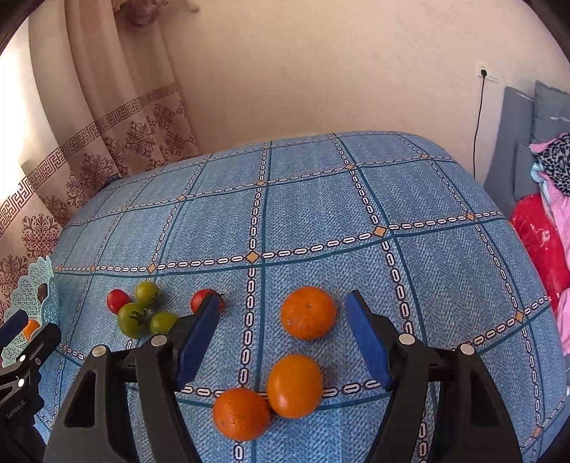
The spot at pixel [410, 126] appears at a camera distance of 89 cm.
Seen from the camera, the spot at pixel [232, 184] lies at a depth of 33 cm.
Comparing the spot at pixel [297, 86] and the spot at pixel [92, 260], the smaller distance from the camera belongs to the spot at pixel [92, 260].
Measured in 3D, the distance from the spot at pixel [155, 209] to the spot at pixel [92, 260] is 14 cm.
From the camera's viewpoint, the closer of the spot at pixel [449, 151] and the spot at pixel [155, 209] is the spot at pixel [155, 209].
From where the picture was taken, the spot at pixel [341, 94] is about 84 cm away.
The vector from the spot at pixel [341, 94] to the spot at pixel [297, 86] has a length of 20 cm.
